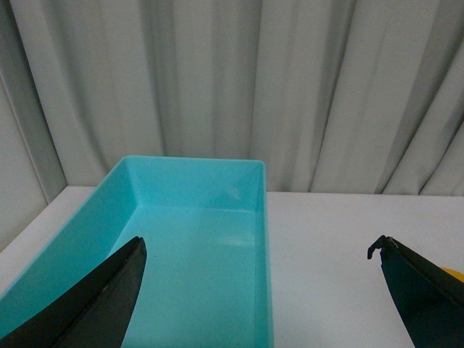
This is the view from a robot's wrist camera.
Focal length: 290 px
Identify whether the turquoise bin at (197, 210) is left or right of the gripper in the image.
left

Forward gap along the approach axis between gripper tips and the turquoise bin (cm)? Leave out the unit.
35.3

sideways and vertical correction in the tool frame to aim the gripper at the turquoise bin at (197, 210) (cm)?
left: 7.1 / down: 24.7

